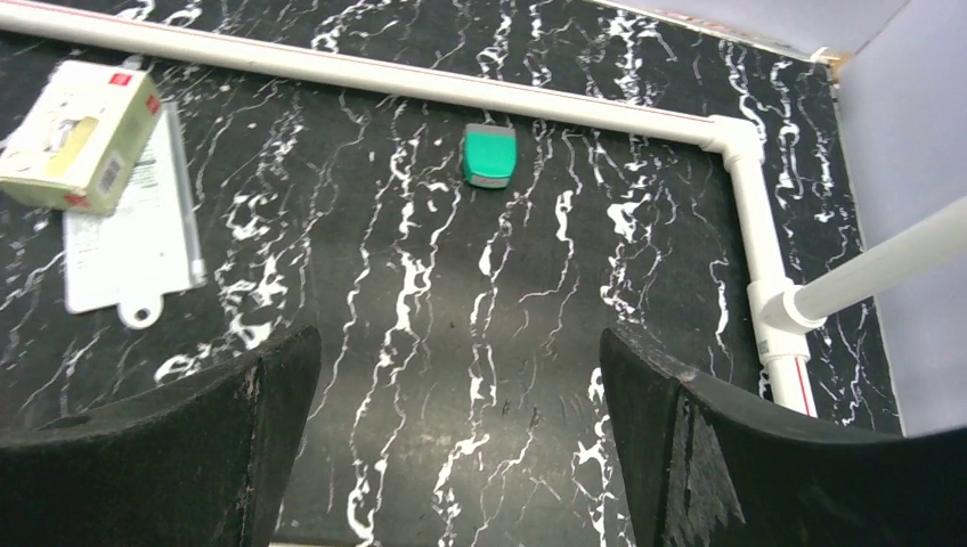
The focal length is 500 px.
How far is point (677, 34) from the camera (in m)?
0.555
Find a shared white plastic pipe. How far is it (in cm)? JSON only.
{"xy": [726, 136], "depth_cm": 45.7}
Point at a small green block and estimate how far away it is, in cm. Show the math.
Location: (488, 141)
Opposite edges: (490, 125), (490, 188)
Size in pixels = 188 - 125 = 63 px
Real size ≈ 5.5 cm
Depth = focal length × real size / size in pixels = 500 × 5.5 / 63 = 43.7 cm
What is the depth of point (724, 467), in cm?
7.4
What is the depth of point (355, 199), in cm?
39.3
